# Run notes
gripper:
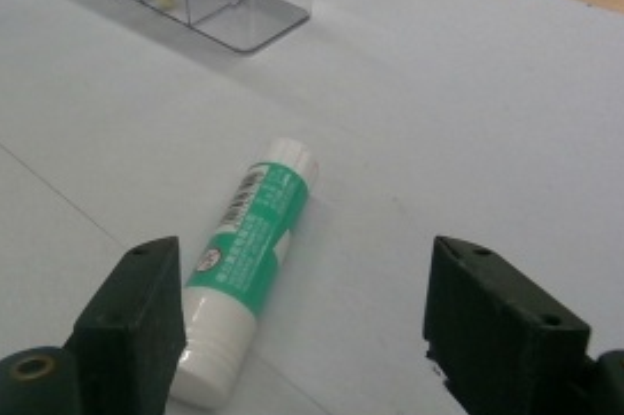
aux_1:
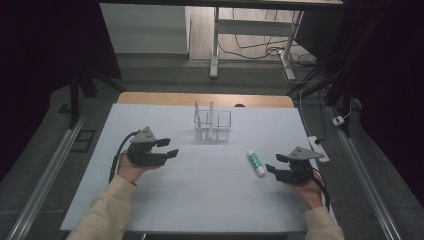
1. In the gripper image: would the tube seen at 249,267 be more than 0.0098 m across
yes
